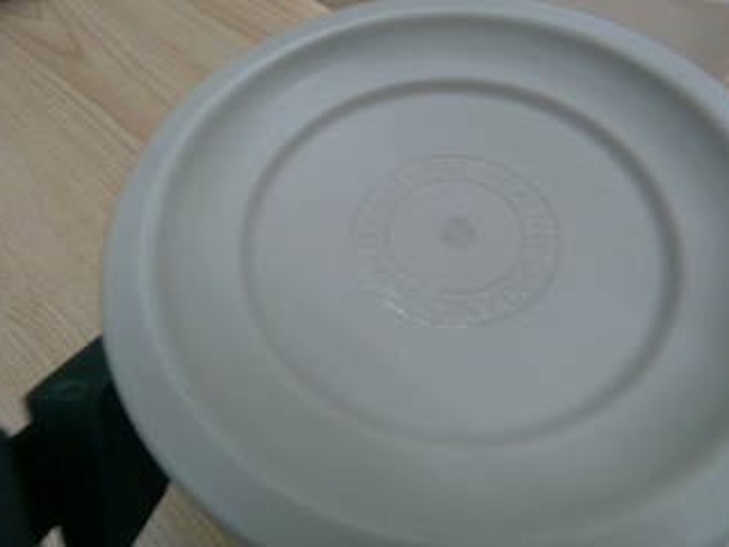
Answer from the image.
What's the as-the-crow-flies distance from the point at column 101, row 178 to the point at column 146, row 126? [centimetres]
2.7 centimetres
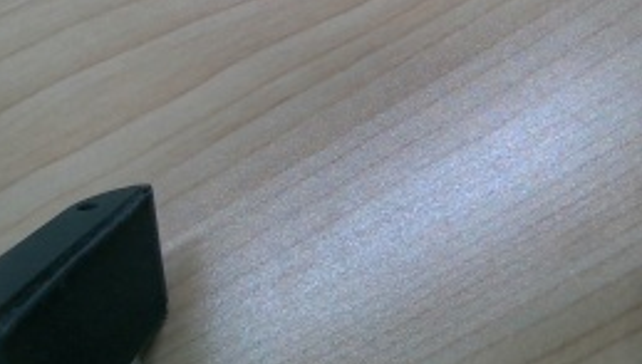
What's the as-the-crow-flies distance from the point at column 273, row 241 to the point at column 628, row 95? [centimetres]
8.2 centimetres
